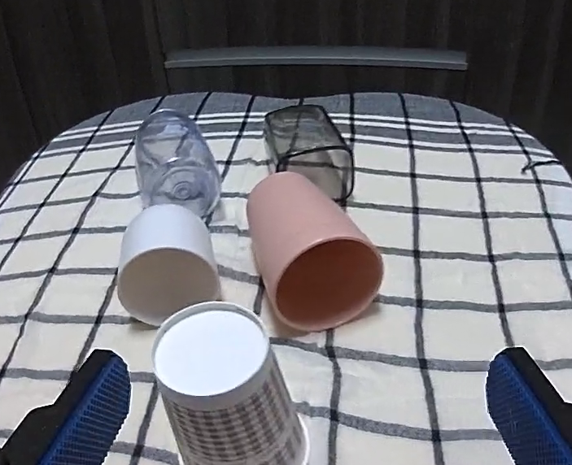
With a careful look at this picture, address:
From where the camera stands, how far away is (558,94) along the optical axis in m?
0.852

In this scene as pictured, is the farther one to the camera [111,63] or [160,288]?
[111,63]

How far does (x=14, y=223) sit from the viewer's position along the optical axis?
17.31 inches

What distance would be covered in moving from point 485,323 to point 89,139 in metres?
0.480

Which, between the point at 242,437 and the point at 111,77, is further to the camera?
the point at 111,77

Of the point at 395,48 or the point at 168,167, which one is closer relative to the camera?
the point at 168,167

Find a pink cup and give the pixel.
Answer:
(312, 265)

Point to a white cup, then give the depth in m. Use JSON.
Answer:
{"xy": [170, 275], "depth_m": 0.311}

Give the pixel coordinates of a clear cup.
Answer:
(175, 164)

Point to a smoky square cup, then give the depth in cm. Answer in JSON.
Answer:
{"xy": [309, 152], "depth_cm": 40.1}

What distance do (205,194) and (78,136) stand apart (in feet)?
0.892

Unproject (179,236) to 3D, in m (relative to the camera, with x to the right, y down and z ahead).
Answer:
(-0.067, 0.002, 0.311)

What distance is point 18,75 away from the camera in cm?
99.8

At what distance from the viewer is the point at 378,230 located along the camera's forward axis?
400 mm

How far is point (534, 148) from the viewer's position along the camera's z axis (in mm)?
480

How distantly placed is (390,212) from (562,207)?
16.2cm

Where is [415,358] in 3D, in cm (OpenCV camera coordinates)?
(8.0, 7.9, 29.9)

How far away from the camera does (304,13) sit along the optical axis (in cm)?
84.6

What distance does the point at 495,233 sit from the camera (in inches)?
15.11

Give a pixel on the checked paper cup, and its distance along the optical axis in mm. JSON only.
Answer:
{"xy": [230, 411], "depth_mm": 191}

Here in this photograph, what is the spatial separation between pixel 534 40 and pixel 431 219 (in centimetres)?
62.0

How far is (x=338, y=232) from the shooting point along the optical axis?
0.291 metres
